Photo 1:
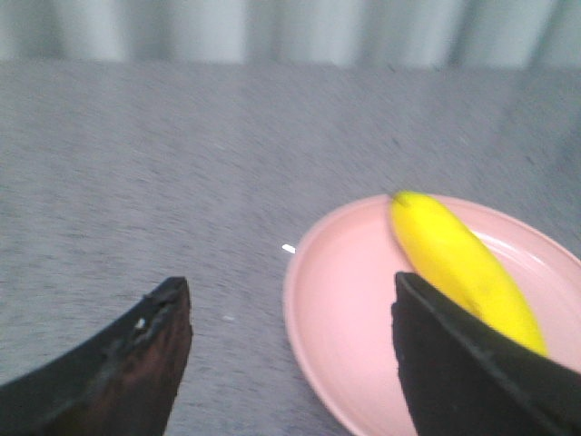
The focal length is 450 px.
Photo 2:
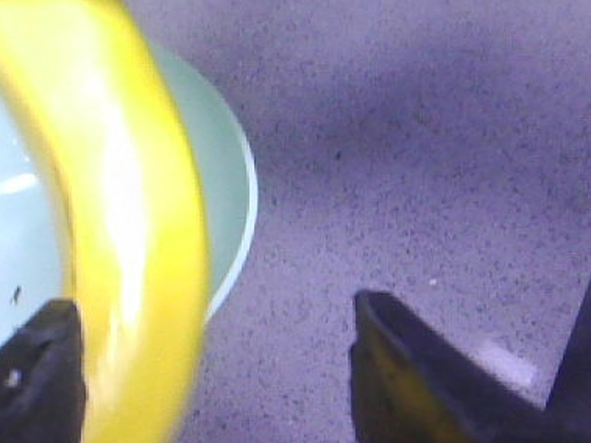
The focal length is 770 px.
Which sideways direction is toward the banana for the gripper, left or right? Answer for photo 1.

right

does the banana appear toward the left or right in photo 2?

left

